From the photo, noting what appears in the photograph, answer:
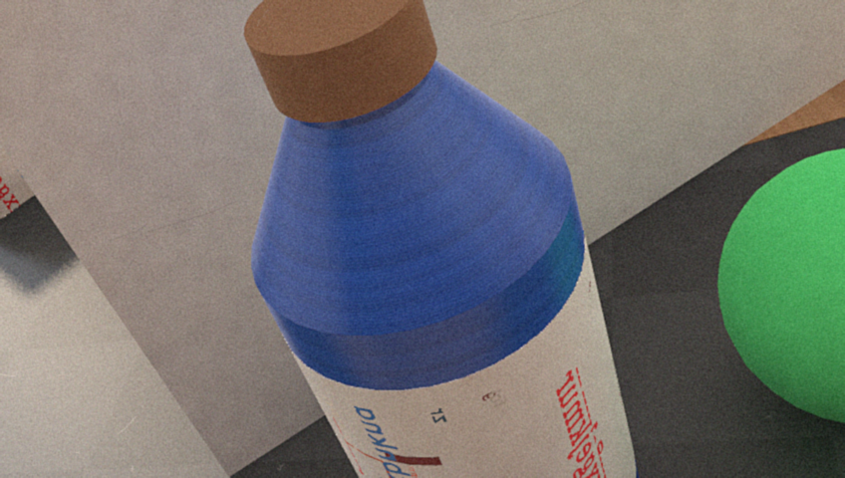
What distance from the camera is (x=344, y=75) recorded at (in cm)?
15.3

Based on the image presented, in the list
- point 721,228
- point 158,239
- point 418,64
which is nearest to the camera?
point 418,64

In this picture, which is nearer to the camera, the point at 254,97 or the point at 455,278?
the point at 455,278

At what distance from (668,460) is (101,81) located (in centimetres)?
16.8

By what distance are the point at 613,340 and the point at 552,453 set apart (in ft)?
0.326

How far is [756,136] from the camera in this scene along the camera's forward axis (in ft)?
1.113

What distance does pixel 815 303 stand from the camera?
0.695 feet

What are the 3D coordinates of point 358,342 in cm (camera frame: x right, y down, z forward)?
(-1.1, 1.8, 17.0)

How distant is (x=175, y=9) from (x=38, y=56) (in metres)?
0.031

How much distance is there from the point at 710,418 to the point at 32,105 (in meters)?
0.185

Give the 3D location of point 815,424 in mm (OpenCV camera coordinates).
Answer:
(101, 48, 251)

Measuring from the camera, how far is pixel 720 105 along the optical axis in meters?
0.323

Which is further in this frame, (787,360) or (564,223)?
(787,360)

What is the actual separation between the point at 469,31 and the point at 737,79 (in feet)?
0.361

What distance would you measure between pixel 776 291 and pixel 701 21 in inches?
4.46

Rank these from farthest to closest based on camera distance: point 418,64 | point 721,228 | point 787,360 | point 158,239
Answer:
point 721,228 → point 158,239 → point 787,360 → point 418,64

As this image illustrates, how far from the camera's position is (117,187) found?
0.230 meters

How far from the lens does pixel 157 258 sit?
0.801 feet

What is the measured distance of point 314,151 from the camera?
166 millimetres

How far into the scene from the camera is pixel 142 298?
0.812ft

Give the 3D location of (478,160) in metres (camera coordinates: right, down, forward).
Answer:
(0.010, -0.013, 0.168)

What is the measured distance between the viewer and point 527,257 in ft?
0.555
